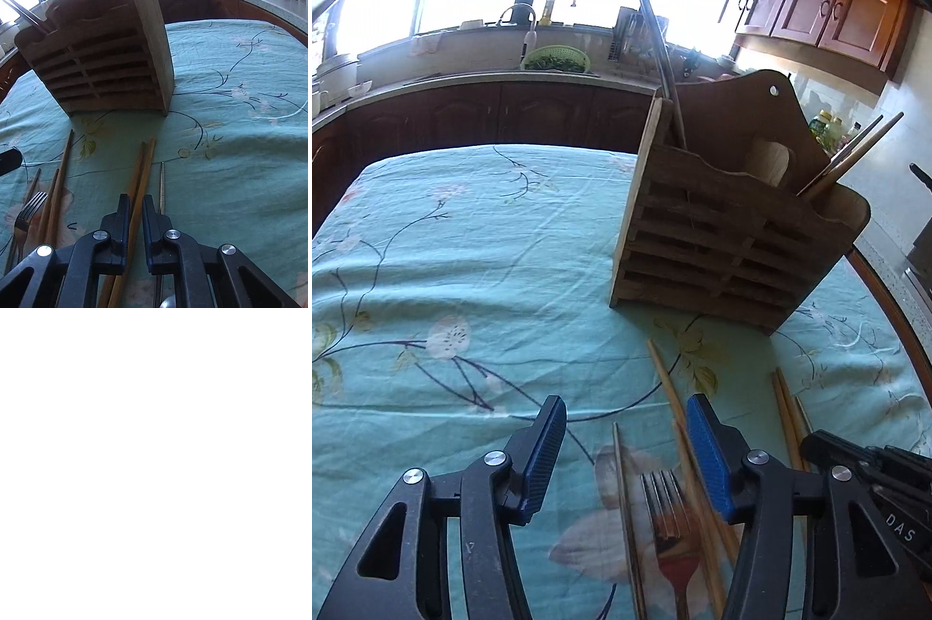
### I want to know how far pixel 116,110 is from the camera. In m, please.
Roughly 0.195 meters.

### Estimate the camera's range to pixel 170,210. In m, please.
Roughly 0.122 meters.

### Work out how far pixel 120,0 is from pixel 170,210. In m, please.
Roughly 0.153 meters.

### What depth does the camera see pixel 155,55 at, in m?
Roughly 0.132 meters.

